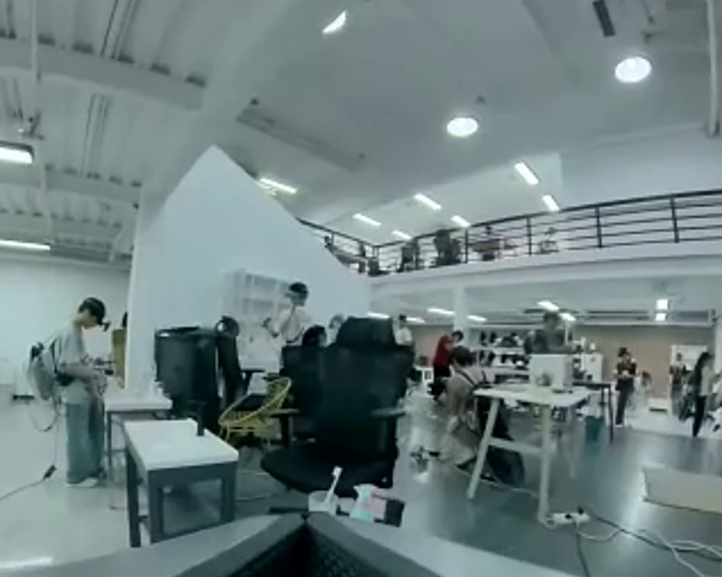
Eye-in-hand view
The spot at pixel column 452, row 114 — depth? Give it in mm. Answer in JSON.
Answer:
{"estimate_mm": 6615}
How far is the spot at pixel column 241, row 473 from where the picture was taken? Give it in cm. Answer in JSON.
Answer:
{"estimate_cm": 217.9}
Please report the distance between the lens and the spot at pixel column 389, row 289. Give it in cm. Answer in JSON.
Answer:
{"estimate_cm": 778.8}
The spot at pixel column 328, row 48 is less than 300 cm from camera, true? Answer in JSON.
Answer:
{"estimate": false}
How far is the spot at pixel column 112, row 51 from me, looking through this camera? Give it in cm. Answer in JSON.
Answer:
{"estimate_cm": 152.7}
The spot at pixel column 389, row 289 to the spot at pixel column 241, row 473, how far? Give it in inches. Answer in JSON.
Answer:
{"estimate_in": 234.4}
